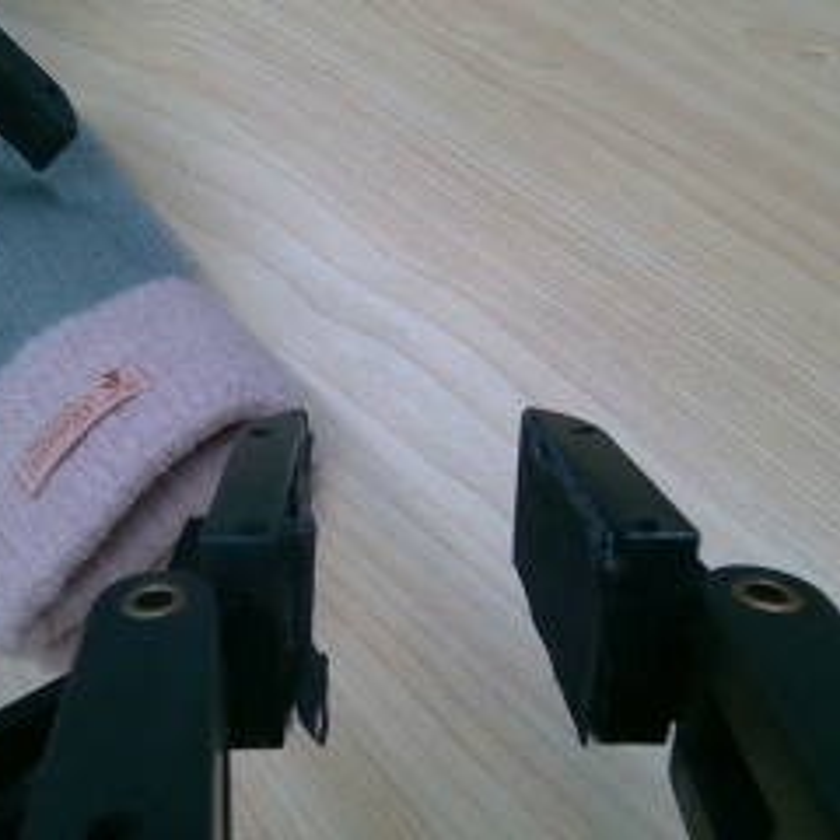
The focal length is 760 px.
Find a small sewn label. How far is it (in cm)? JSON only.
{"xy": [120, 383], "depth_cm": 15.4}
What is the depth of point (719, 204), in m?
0.226
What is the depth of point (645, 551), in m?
0.072
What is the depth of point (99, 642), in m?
0.063
